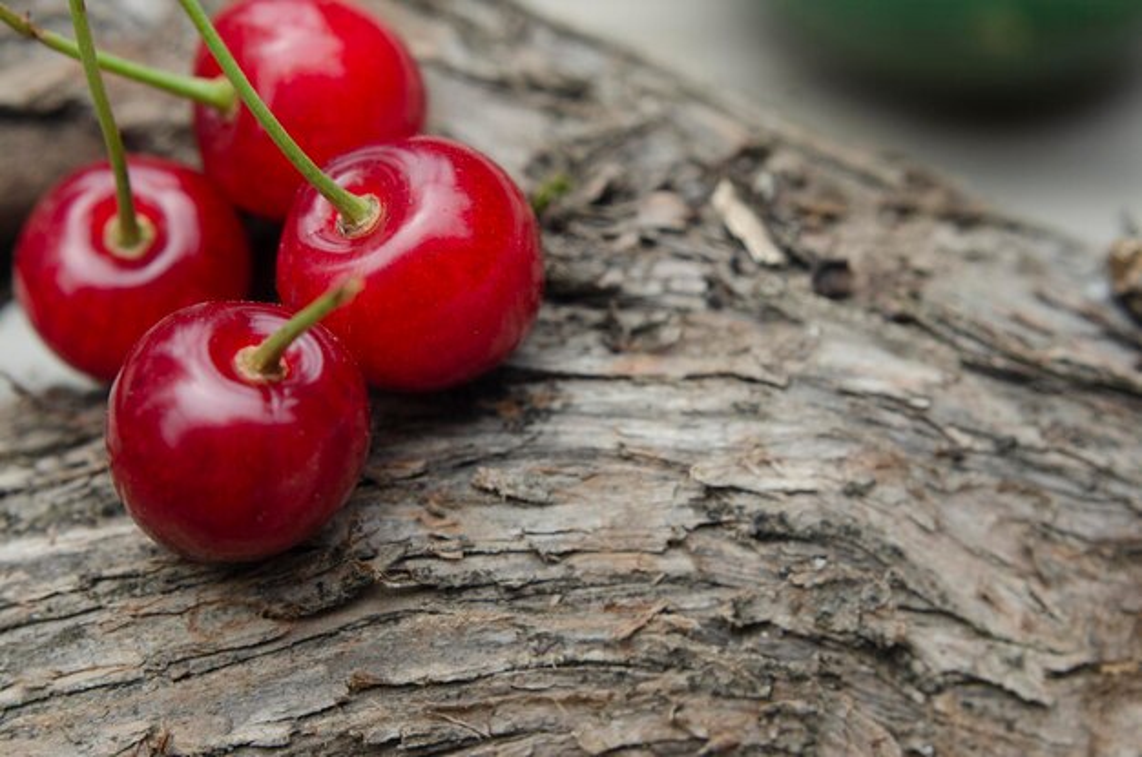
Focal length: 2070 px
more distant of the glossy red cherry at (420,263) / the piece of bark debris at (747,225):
The piece of bark debris
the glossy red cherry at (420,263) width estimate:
2.1 centimetres
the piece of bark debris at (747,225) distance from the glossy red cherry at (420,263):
4.8 centimetres
